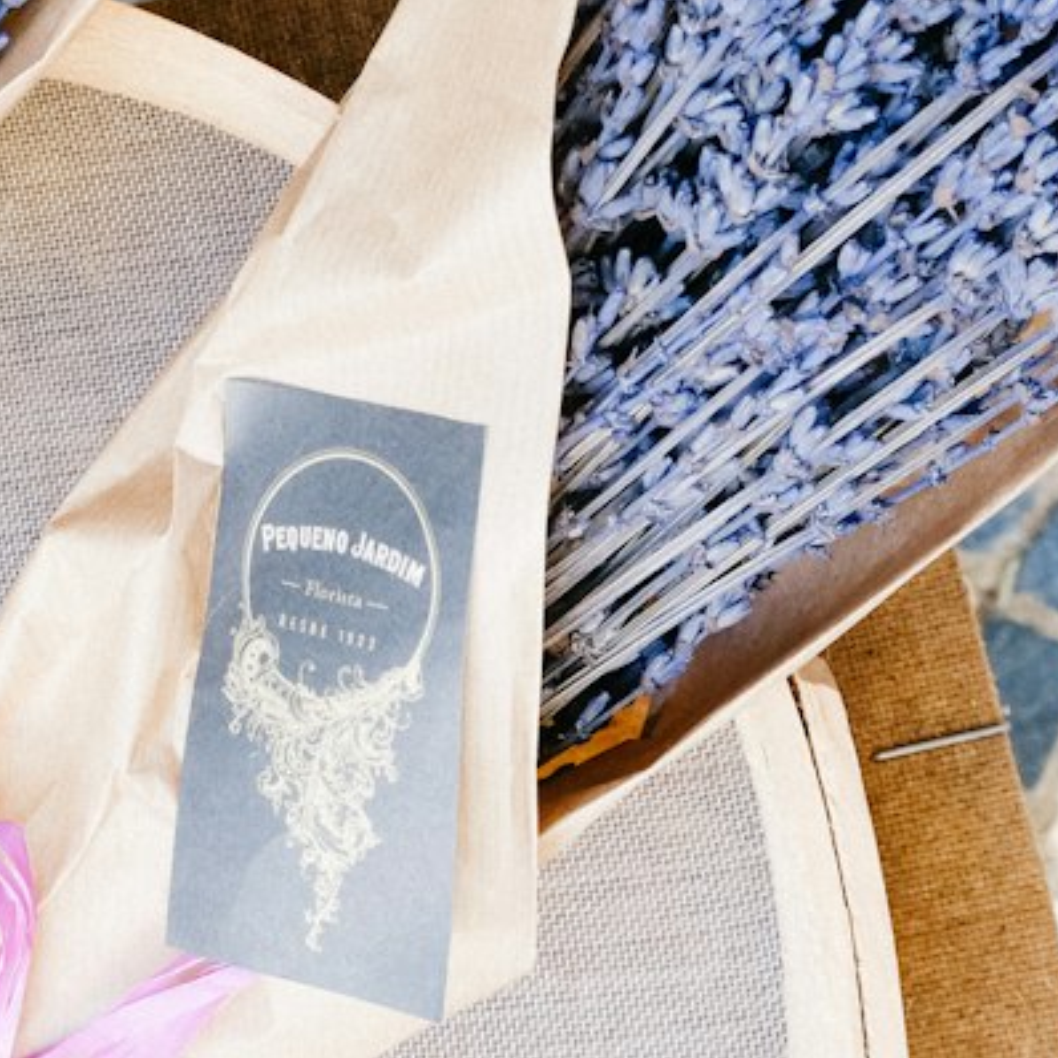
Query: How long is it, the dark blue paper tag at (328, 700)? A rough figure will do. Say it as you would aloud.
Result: eight centimetres
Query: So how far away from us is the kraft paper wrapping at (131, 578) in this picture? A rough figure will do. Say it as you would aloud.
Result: forty-seven centimetres
